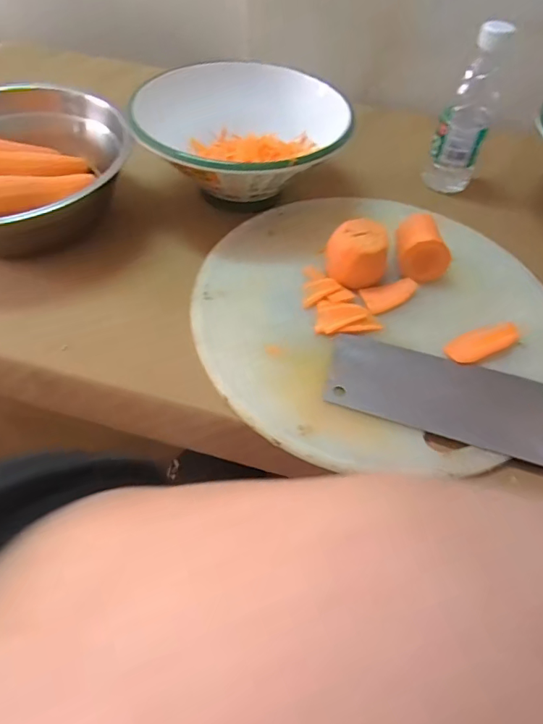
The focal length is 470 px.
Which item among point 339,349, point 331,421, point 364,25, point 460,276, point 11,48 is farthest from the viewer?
point 11,48

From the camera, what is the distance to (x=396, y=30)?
0.650m

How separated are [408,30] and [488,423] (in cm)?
56.1

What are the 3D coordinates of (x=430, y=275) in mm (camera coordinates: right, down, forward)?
(157, -86, 463)

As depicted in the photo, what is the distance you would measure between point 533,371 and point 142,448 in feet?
1.315

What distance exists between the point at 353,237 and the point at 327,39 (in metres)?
0.460

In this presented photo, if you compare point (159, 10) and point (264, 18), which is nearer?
point (264, 18)

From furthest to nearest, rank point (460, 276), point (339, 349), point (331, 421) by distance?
point (460, 276) → point (339, 349) → point (331, 421)

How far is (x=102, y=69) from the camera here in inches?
32.74

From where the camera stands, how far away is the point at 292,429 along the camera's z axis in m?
0.367

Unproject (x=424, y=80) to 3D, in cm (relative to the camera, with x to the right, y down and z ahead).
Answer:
(21.4, -39.5, 65.6)

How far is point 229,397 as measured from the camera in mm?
383

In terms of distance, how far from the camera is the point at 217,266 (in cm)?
47.6

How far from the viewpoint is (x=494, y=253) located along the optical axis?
0.499m

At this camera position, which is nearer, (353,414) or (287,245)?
(353,414)

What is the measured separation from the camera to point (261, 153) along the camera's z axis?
486 millimetres

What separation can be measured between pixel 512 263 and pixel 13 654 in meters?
0.544

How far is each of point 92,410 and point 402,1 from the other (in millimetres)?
658

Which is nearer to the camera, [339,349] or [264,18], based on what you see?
[339,349]

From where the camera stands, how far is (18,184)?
1.422 ft

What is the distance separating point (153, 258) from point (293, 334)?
18.8cm

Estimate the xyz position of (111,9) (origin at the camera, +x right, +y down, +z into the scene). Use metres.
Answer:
(-0.278, -0.615, 0.815)

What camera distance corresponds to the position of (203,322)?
427 mm
